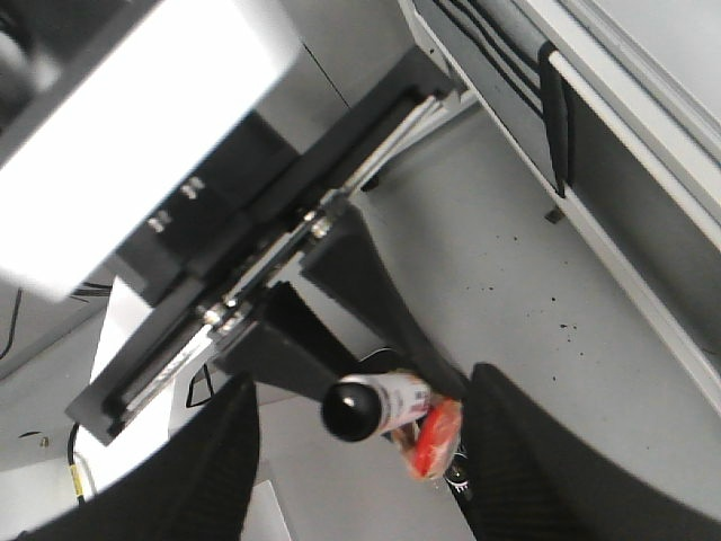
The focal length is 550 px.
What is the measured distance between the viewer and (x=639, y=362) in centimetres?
101.4

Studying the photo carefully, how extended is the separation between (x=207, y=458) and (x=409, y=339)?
3.87 inches

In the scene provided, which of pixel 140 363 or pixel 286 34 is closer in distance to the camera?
pixel 286 34

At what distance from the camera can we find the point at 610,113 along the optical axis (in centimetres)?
40.8

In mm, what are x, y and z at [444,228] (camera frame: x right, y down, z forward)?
(179, -69, 1246)

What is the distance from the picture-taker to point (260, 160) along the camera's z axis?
16.0 cm

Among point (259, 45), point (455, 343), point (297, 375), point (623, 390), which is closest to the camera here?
point (259, 45)

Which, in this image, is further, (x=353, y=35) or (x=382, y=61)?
(x=382, y=61)

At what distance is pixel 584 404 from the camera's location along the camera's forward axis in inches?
40.50

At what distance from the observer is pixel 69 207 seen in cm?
8.8

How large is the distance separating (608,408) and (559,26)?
820 mm

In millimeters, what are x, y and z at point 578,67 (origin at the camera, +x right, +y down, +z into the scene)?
(150, -135, 391)

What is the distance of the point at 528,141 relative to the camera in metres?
0.672

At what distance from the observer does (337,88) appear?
3.860 ft

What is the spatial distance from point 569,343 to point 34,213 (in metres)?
1.093

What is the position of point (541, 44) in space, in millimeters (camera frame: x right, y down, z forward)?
(143, -174, 450)

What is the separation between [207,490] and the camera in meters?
0.080

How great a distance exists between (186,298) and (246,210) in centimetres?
3.3

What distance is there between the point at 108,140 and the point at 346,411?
90 millimetres

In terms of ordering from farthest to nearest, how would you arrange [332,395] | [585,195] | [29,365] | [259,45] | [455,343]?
[29,365] → [455,343] → [585,195] → [332,395] → [259,45]

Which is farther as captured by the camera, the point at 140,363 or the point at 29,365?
the point at 29,365

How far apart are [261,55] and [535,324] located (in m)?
1.087

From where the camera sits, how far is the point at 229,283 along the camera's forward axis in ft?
0.555
